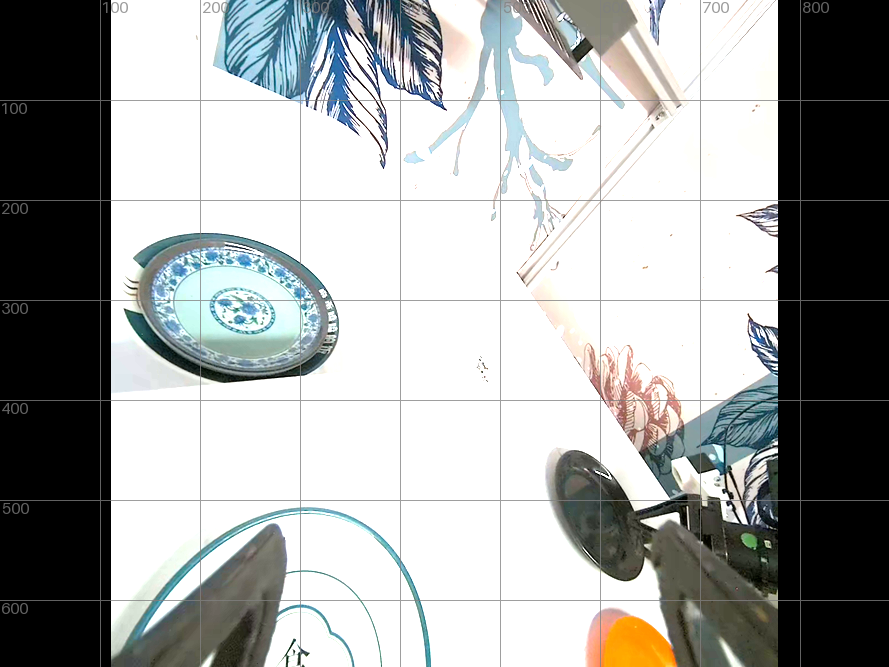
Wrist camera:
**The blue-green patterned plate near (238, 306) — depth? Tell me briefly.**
Looks like 353 millimeters.

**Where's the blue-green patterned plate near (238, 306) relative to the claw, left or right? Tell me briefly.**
Hmm, left.

